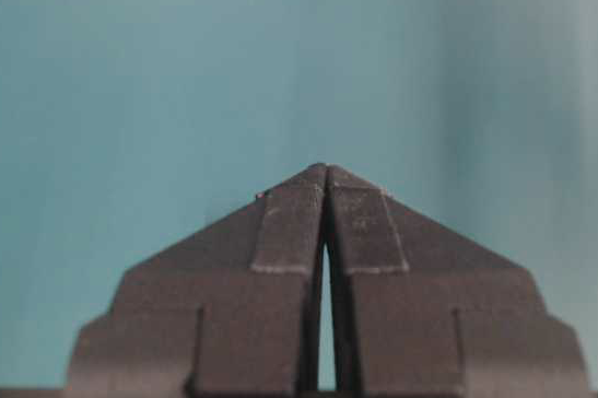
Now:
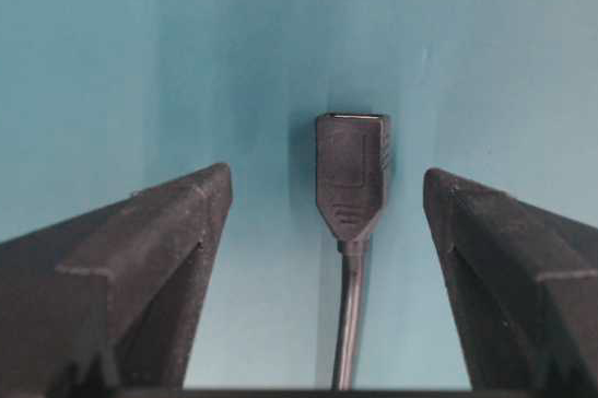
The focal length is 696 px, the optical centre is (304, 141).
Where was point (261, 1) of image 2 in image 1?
[195, 140]
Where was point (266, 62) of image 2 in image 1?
[194, 175]
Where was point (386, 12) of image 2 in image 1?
[266, 149]
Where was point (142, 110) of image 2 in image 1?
[116, 200]
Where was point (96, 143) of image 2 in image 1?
[85, 219]
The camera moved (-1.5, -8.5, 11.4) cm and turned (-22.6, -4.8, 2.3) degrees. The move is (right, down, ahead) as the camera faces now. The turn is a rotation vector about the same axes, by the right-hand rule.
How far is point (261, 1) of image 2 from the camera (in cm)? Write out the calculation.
Same point in image 1: (195, 140)
Lens distortion: small
Corrected for the turn = (195, 140) rotated by (22.6, 4.8, -2.3) degrees = (243, -145)
Parallax in y = -145 - 1 = -146 px
Pixels from centre = -145 - 141 = -286 px
Depth = (focal length * move down - pixels from centre * move ahead) / parallax = (696 * (-8.5) - (-286) * 11.4) / (-146) = (-5916 - (-3260.4)) / (-146) = -2655.6 / (-146) = 18.2 cm
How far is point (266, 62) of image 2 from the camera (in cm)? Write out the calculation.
Same point in image 1: (194, 175)
Lens distortion: small
Corrected for the turn = (194, 175) rotated by (22.6, 4.8, -2.3) degrees = (245, -105)
Parallax in y = -105 - 62 = -167 px
Pixels from centre = -105 - 141 = -246 px
Depth = (focal length * move down - pixels from centre * move ahead) / parallax = (696 * (-8.5) - (-246) * 11.4) / (-167) = (-5916 - (-2804.4)) / (-167) = -3111.6 / (-167) = 18.6 cm
